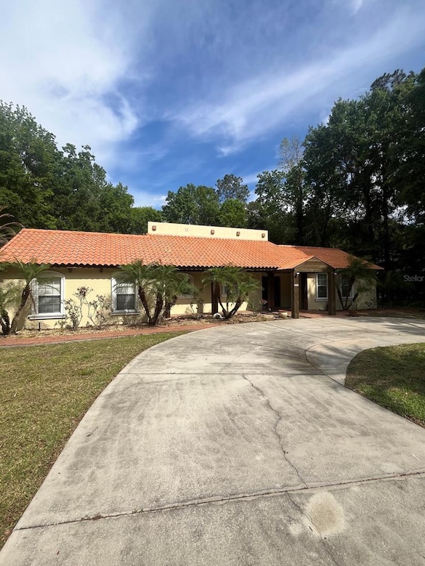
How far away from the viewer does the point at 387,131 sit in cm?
2290

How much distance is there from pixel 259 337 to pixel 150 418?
610 centimetres

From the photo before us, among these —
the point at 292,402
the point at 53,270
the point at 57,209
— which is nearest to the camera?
the point at 292,402

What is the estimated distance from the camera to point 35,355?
25.0 ft

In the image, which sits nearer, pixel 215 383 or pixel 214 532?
pixel 214 532

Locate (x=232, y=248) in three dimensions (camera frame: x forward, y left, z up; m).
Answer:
(18.35, -1.30, 2.23)

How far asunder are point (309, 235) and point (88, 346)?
88.7 ft

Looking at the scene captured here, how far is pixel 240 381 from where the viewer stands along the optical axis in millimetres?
5501

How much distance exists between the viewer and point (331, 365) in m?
6.56

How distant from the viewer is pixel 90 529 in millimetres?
2254

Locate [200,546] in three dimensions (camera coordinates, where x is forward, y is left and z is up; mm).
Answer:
(2104, 84, -1895)

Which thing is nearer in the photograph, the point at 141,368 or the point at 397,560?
the point at 397,560

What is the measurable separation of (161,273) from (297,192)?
77.4 feet

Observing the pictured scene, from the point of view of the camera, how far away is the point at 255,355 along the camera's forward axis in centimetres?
732

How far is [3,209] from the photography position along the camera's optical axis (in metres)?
24.6

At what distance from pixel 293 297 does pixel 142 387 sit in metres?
11.0

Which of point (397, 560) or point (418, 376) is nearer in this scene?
point (397, 560)

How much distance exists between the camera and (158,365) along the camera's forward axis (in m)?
6.53

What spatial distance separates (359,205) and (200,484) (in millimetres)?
29962

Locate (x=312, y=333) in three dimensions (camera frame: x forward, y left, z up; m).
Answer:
(10.53, -3.62, -1.82)

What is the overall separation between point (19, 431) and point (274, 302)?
16417 mm

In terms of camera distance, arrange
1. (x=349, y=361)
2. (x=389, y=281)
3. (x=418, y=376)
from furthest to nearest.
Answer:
(x=389, y=281)
(x=349, y=361)
(x=418, y=376)

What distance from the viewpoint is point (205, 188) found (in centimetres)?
4768
